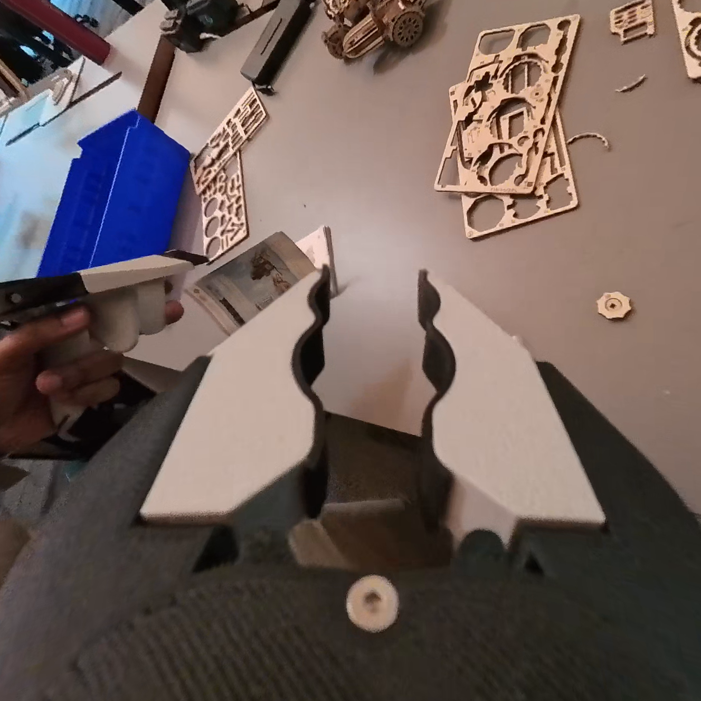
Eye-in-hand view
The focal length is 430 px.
Which of the point at (298, 99) and the point at (88, 397) is at the front, depth-wise?

It looks like the point at (88, 397) is nearer.

What is the depth value of the point at (22, 128)?

Looks like 139.1 cm.

What's the depth of the point at (224, 431) in this frame?

The point at (224, 431) sits about 7.9 cm away.

Estimate how far the point at (88, 397) lies from the point at (224, 431) in the physical scene.

roughly 29.6 cm

